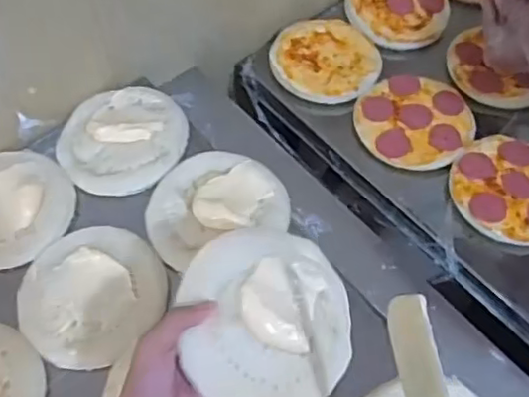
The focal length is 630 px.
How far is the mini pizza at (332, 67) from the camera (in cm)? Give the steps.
Opposite edges: (269, 62), (382, 62)
Physical size ≈ 15.7 cm
Size in pixels = 382 − 269 = 113 px
Distance = focal length × physical size / size in pixels = 630 × 15.7 / 113 = 87.5 cm
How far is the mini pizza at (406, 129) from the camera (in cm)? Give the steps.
Opposite edges: (353, 123), (475, 123)
Physical size ≈ 15.9 cm
Size in pixels = 475 − 353 = 122 px
Distance = focal length × physical size / size in pixels = 630 × 15.9 / 122 = 82.1 cm
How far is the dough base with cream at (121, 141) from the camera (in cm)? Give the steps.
Opposite edges: (56, 142), (187, 141)
Physical size ≈ 15.2 cm
Size in pixels = √((187 − 56)² + (142 − 141)²) = 131 px
Distance = focal length × physical size / size in pixels = 630 × 15.2 / 131 = 73.1 cm
